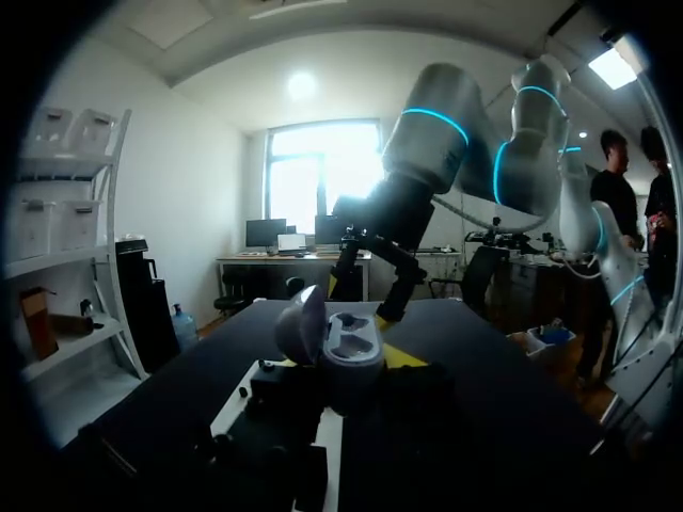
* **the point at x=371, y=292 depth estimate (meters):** 2.7
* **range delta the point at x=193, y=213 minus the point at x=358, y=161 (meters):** -0.9
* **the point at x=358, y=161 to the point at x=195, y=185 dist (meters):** 2.1
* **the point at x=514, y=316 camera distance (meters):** 1.5
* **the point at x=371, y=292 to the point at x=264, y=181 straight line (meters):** 2.1
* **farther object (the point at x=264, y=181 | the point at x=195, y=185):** point at x=264, y=181
